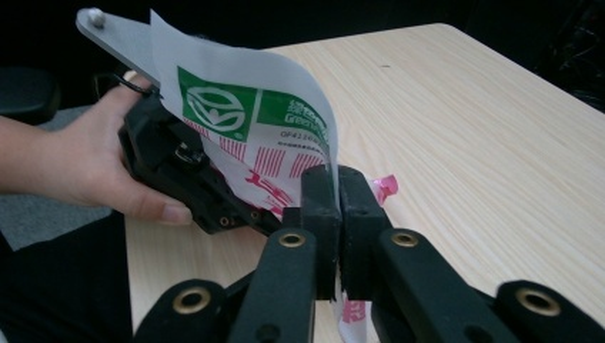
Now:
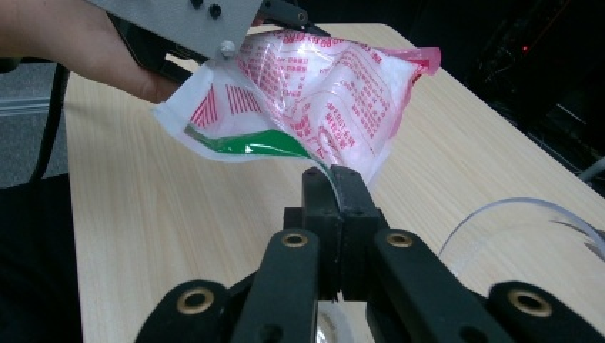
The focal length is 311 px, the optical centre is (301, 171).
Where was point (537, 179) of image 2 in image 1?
out of view
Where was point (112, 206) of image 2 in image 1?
[167, 262]
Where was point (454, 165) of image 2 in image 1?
[556, 186]
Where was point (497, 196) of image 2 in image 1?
out of view
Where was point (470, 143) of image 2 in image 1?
[572, 156]
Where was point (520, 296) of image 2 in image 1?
on the gripper
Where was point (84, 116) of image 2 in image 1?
hidden
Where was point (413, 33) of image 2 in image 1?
[469, 26]
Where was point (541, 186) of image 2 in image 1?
out of view
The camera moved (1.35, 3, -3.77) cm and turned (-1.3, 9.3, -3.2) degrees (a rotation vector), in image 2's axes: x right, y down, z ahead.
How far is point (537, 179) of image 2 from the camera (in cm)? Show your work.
Match in image 1: out of view, so can't triangulate
Depth by eye ~ 42.1 cm
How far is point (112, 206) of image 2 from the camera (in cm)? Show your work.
Match in image 1: (167, 262)
Lens distortion: small
With the camera's turn undone = (167, 262) rotated by (1.3, -9.3, 3.2) degrees = (98, 253)
Parallax in y = 253 - 206 = 47 px
Pixels from centre = 253 - 171 = 82 px
Depth = (focal length * move down - pixels from centre * move ahead) / parallax = (311 * 3 - 82 * (-3.77)) / 47 = (933 - (-309.14)) / 47 = 1242.14 / 47 = 26.4 cm
